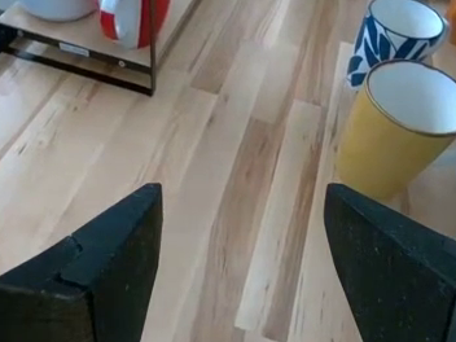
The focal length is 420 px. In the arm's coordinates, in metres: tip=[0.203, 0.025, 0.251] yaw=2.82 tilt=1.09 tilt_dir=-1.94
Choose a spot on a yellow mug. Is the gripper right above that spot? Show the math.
Yellow mug: pixel (411, 113)
Going straight down, the gripper lands: below the image
Gap right in the image ≈ 0.191 m
Gap up in the image ≈ 0.214 m
Image right, in the arm's axes = (cos(yaw), sin(yaw)) = (cos(2.82), sin(2.82)) = (-0.949, 0.316)
Image up, in the arm's axes = (-sin(yaw), cos(yaw)) = (-0.316, -0.949)
Move = gap right × image right + gap up × image up = 0.191 × (-0.949, 0.316) + 0.214 × (-0.316, -0.949) = (-0.249, -0.143) m
Goal = tip + move = (0.203, 0.025) + (-0.249, -0.143) = (-0.046, -0.118) m
Length of the move = √((-0.249)² + (-0.143)²) = 0.287 m
Lined up (within 0.02 m)? 0.287 ≥ 0.02, so no
